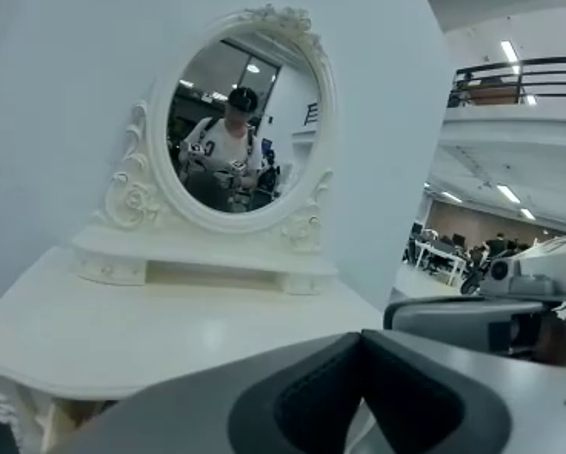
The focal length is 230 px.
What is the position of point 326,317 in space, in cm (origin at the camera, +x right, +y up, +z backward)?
(11.5, -26.1, -63.7)

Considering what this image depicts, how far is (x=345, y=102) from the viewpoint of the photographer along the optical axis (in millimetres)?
730

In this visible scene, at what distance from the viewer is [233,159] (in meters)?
0.71

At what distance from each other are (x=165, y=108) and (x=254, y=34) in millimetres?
337

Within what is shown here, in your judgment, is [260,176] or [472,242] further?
[472,242]

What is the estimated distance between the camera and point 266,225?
764 millimetres

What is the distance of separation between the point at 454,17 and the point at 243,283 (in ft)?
17.05

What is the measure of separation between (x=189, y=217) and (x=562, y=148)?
3301 mm

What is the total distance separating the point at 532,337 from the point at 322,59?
0.84 m

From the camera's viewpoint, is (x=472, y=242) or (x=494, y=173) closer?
(x=494, y=173)

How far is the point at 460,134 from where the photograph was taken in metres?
2.43

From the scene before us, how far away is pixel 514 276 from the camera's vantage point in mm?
124

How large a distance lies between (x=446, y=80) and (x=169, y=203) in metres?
1.37

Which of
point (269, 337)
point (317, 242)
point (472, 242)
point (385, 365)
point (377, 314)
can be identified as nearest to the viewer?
point (385, 365)

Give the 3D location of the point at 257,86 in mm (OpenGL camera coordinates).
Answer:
(-97, 422, -664)

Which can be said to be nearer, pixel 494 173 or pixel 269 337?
pixel 269 337

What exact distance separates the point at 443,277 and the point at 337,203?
5.46m

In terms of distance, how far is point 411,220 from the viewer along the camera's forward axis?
1.06 m

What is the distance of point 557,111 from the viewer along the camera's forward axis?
115.5cm

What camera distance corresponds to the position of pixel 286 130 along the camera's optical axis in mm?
735

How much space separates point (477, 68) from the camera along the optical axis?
7.280 ft

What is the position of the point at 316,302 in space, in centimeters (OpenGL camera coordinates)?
(9.6, -23.9, -71.8)

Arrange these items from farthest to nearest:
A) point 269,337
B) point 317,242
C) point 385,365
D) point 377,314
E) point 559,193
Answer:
point 559,193
point 317,242
point 377,314
point 269,337
point 385,365
